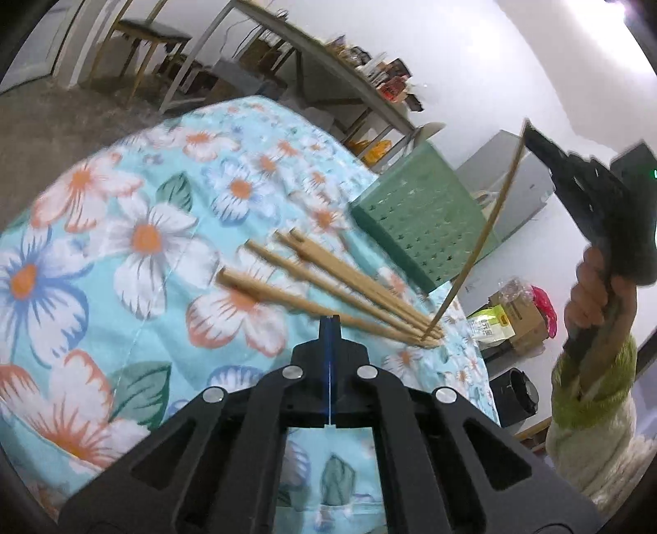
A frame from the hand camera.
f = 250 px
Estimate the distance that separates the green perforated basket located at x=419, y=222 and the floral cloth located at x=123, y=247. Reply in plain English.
distance from the green perforated basket located at x=419, y=222 to the floral cloth located at x=123, y=247 is roughly 0.307 meters
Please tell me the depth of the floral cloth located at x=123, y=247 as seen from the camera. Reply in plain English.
The z-distance from the camera to the floral cloth located at x=123, y=247 is 0.085 meters.
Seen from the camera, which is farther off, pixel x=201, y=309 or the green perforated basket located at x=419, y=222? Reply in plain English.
Comparing how far pixel x=201, y=309 and the green perforated basket located at x=419, y=222 are from the camera, the farther is the green perforated basket located at x=419, y=222.
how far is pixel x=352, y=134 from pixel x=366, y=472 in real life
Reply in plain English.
As the crow flies, pixel x=366, y=472 to pixel x=352, y=134 is 2.003 meters.
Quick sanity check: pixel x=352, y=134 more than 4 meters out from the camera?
No
